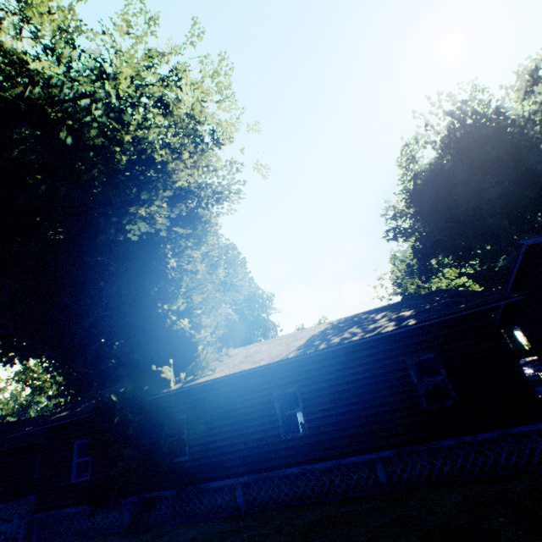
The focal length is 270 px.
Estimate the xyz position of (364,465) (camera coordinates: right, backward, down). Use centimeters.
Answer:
(307, -888, 637)

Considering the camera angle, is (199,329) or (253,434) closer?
(253,434)

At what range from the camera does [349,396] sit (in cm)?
966

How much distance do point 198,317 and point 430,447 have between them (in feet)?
33.8

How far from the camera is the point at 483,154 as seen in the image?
66.2ft

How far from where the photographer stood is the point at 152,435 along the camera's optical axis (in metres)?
10.6

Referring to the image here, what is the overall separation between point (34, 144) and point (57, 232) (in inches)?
117

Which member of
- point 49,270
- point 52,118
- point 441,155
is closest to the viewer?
point 52,118

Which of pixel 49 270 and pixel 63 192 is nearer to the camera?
pixel 63 192

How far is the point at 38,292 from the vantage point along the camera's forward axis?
10.3 meters

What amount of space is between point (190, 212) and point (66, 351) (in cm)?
918

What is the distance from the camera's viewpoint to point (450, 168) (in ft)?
84.1

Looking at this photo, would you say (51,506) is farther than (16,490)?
No

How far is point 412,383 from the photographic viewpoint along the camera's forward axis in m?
9.18

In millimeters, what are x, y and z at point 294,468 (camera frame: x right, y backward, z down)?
(801, -9320, 6801)

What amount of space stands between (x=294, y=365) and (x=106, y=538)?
380 inches

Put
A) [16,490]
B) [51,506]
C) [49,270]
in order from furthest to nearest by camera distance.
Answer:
1. [16,490]
2. [51,506]
3. [49,270]

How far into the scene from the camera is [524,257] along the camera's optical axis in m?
11.2

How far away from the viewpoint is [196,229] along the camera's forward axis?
55.7 ft

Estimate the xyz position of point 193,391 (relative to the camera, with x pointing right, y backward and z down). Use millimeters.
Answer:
(-3286, -11492, 5118)

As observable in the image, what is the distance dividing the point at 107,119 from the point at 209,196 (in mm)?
7885

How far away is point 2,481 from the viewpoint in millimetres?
18953

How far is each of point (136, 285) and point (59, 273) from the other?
126 inches
